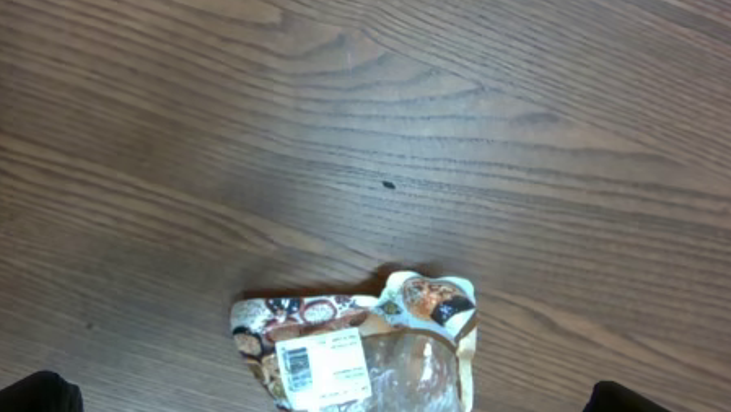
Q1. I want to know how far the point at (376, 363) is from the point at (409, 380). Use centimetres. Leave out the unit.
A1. 2.3

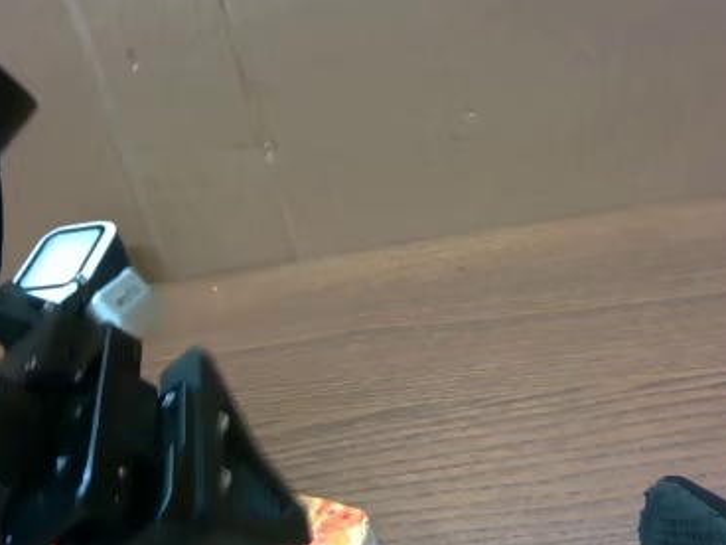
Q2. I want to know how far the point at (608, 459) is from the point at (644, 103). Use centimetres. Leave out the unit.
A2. 34.5

